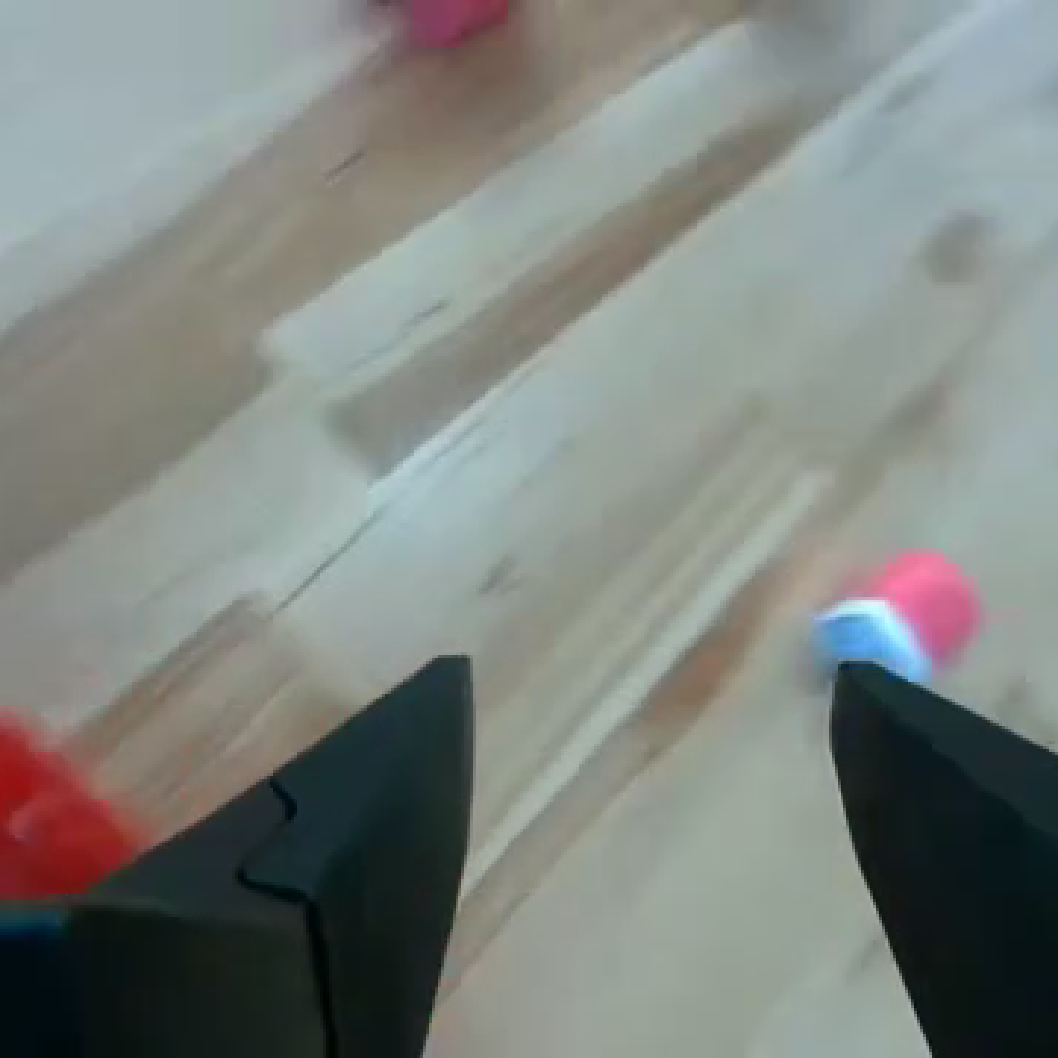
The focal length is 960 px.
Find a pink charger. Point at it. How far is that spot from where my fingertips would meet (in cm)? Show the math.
Where the fingertips would meet: pixel (650, 703), depth ~ 11.0 cm
Pink charger: pixel (897, 627), depth ~ 26.3 cm
Ahead = object depth - fingertip depth = 26.3 - 11.0 = 15.3 cm
Right of the fingertips ~ 8.3 cm
Down from the fingertips ~ 0.6 cm
Total distance = sqrt(ahead**2 + right**2 + down**2) = sqrt(15.3**2 + 8.3**2 + 0.6**2) = 17.4 cm
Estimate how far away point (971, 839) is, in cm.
7.3
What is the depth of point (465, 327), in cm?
24.8
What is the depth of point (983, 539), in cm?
32.8
